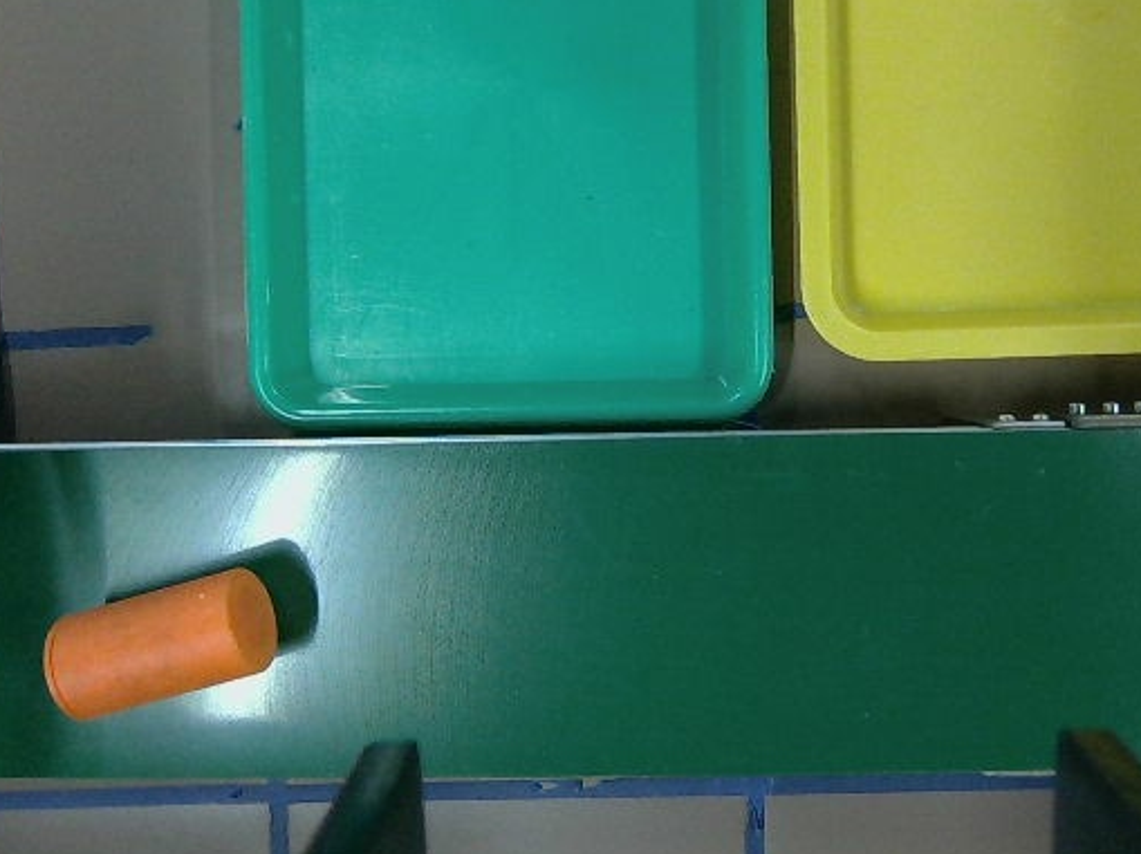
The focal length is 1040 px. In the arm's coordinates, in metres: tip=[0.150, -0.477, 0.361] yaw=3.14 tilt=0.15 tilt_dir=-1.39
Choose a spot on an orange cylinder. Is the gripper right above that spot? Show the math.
Orange cylinder: at (180, 639)
Going straight down, the gripper lands at: (704, 539)
Error right in the image ≈ -0.224 m
Error up in the image ≈ -0.035 m
Image right, in the arm's axes = (cos(yaw), sin(yaw)) = (cos(3.14), sin(3.14)) = (-1.000, 0.002)
Image up, in the arm's axes = (-sin(yaw), cos(yaw)) = (-0.002, -1.000)
Move = error right × image right + error up × image up = -0.224 × (-1.000, 0.002) + (-0.035) × (-0.002, -1.000) = (0.224, 0.035) m
Goal = tip + move = (0.150, -0.477) + (0.224, 0.035) = (0.374, -0.442) m
Length of the move = √(0.224² + 0.035²) = 0.227 m
Lined up (within 0.02 m)? 0.227 ≥ 0.02, so no
